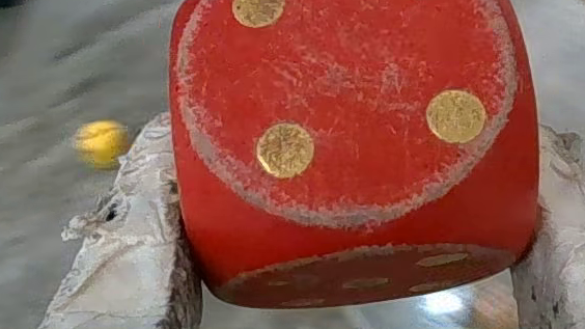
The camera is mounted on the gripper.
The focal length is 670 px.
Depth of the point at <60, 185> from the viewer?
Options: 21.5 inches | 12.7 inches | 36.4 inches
36.4 inches
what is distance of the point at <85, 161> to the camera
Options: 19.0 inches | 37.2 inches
37.2 inches
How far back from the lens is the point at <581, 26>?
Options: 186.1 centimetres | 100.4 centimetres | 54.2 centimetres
100.4 centimetres
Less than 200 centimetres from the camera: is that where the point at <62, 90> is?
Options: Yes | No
Yes
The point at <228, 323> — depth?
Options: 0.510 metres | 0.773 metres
0.773 metres
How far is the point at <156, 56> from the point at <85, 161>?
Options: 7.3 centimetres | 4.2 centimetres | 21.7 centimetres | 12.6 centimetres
21.7 centimetres
